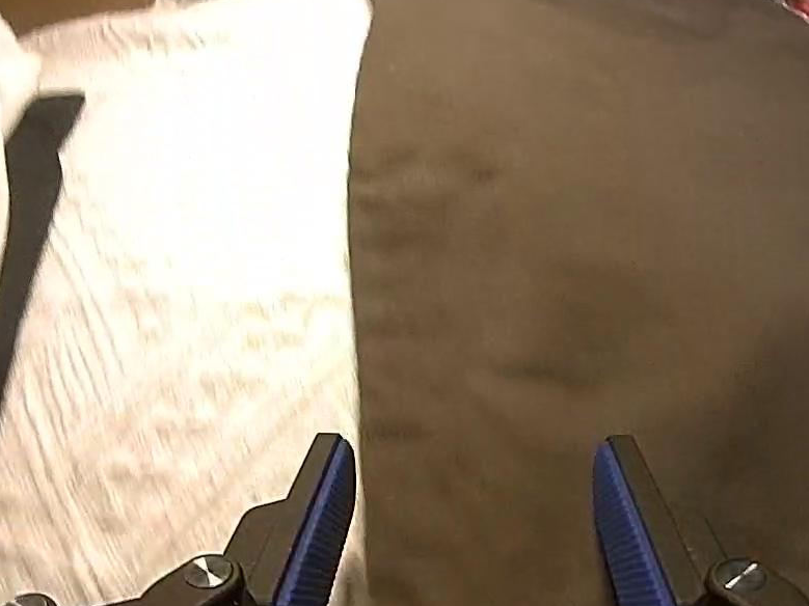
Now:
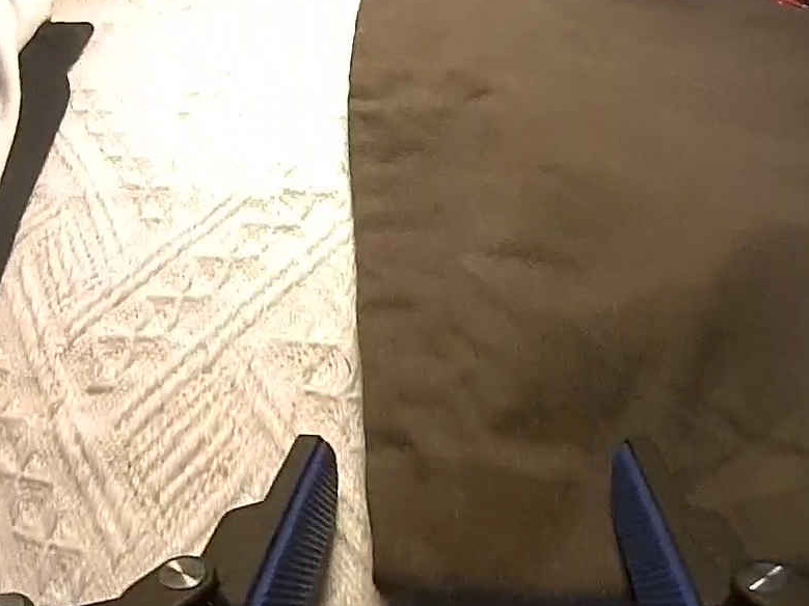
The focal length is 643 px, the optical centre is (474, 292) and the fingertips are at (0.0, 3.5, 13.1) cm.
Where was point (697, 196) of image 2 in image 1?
[719, 278]
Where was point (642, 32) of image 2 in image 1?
[657, 73]
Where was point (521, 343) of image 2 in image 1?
[530, 472]
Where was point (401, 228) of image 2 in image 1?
[404, 337]
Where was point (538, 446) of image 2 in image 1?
[546, 595]
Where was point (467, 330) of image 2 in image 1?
[474, 459]
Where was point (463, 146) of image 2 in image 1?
[468, 231]
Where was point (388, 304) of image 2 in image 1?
[393, 431]
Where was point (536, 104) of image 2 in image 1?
[546, 173]
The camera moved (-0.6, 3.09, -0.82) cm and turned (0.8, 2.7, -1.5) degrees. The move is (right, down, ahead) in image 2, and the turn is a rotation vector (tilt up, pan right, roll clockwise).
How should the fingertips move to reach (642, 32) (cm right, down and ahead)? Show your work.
Same point in image 1: (657, 73)
Lens distortion: too large to triangulate
Estimated depth ≈ 27.5 cm
Right of the camera ≈ 7.8 cm
Down from the camera ≈ -12.1 cm
Offset = (right, down, depth) - fingertips = (7.8, -12.1, 27.5) - (0.0, 3.5, 13.1) = (7.8, -15.6, 14.4) cm
Between the fingers? no
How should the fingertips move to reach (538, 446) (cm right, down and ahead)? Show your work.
Same point in image 1: (546, 595)
Lens distortion: too large to triangulate
Estimated depth ≈ 12.6 cm
Right of the camera = (x - centre x) * depth / focal length = (538 - 474) * 12.6 / 643 = 1.3 cm
Down from the camera = (y - centre y) * depth / focal length = (446 - 292) * 12.6 / 643 = 3.0 cm
Offset = (right, down, depth) - fingertips = (1.3, 3.0, 12.6) - (0.0, 3.5, 13.1) = (1.3, -0.5, -0.5) cm
Between the fingers? yes
